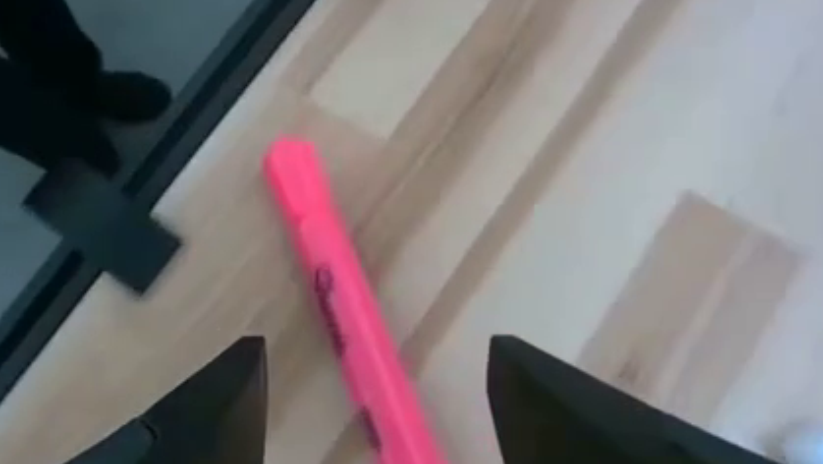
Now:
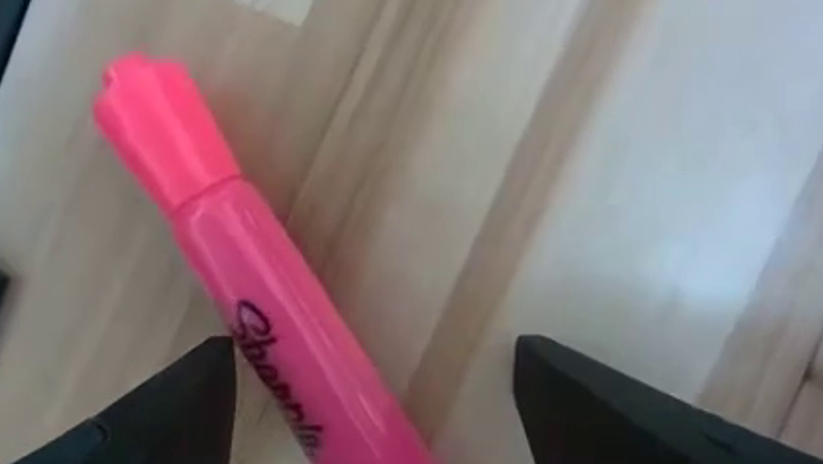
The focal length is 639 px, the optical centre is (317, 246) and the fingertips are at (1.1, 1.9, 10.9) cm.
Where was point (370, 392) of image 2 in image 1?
[382, 339]
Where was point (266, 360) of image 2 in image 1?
[327, 299]
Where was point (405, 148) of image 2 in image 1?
[428, 210]
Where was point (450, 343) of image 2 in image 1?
[434, 320]
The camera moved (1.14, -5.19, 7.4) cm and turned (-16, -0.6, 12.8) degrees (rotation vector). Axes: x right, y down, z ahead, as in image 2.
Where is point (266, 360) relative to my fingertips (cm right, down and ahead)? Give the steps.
Match in image 1: (327, 299)
Lens distortion: small
Corrected for the turn = (327, 299) rotated by (16, 0.6, -12.8) degrees = (325, 116)
Parallax in y = 116 - 360 = -244 px
Pixels from centre = 116 - 246 = -130 px
Depth = (focal length * move down - pixels from centre * move ahead) / parallax = (639 * (-5.19) - (-130) * 7.4) / (-244) = (-3316.41 - (-962)) / (-244) = -2354.41 / (-244) = 9.6 cm
Right of the camera = (x - centre x) * depth / focal length = (266 - 317) * 9.6 / 639 = -0.8 cm
Down from the camera = (y - centre y) * depth / focal length = (360 - 246) * 9.6 / 639 = 1.7 cm
From the fingertips = (right, down, depth) - fingertips = (-0.8, 1.7, 9.6) - (1.1, 1.9, 10.9) = (-1.9, -0.2, -1.3) cm
Would closing now pinch that exact spot? yes
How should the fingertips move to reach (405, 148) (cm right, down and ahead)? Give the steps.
Match in image 1: (428, 210)
Lens distortion: small
Corrected for the turn = (428, 210) rotated by (16, 0.6, -12.8) degrees = (410, -2)
Parallax in y = -2 - 148 = -150 px
Pixels from centre = -2 - 246 = -248 px
Depth = (focal length * move down - pixels from centre * move ahead) / parallax = (639 * (-5.19) - (-248) * 7.4) / (-150) = (-3316.41 - (-1835.2)) / (-150) = -1481.21 / (-150) = 9.9 cm
Right of the camera = (x - centre x) * depth / focal length = (405 - 317) * 9.9 / 639 = 1.4 cm
Down from the camera = (y - centre y) * depth / focal length = (148 - 246) * 9.9 / 639 = -1.5 cm
From the fingertips = (right, down, depth) - fingertips = (1.4, -1.5, 9.9) - (1.1, 1.9, 10.9) = (0.3, -3.4, -1.0) cm
Would closing now pinch that exact spot? no
